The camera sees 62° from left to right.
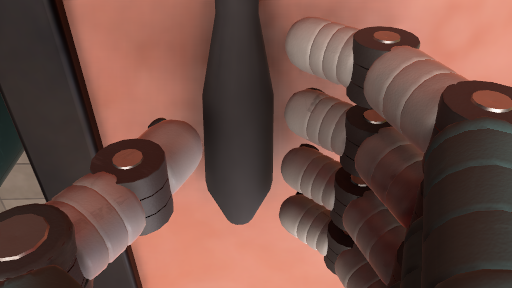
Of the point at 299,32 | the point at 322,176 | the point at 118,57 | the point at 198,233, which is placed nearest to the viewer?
the point at 299,32

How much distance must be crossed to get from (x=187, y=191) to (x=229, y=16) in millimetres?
95

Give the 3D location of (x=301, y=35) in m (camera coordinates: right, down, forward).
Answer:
(0.012, -0.029, 0.116)

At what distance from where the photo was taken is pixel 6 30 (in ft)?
0.471

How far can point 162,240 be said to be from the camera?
0.220 meters

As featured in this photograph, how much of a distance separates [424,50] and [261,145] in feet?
0.233

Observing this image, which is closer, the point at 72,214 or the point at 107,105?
the point at 72,214

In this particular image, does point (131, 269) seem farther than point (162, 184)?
Yes

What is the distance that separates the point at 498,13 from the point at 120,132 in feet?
0.498

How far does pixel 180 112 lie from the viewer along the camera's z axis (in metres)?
0.174

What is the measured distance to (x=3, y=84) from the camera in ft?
0.510

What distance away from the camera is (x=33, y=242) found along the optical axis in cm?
9.3

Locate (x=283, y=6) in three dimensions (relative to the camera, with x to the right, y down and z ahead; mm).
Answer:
(10, -48, 149)

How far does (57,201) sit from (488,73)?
159 mm

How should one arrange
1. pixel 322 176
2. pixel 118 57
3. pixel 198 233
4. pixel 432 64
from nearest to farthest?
pixel 432 64, pixel 322 176, pixel 118 57, pixel 198 233

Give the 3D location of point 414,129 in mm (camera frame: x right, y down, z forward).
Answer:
(33, -3, 88)

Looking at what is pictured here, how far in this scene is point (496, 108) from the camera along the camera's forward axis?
76mm

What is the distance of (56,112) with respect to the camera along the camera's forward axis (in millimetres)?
163

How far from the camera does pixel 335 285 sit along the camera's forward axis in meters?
0.248

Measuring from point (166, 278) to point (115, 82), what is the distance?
124 millimetres

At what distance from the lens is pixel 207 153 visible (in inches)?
6.39

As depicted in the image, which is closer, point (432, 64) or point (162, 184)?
point (432, 64)

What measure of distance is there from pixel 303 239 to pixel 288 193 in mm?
49
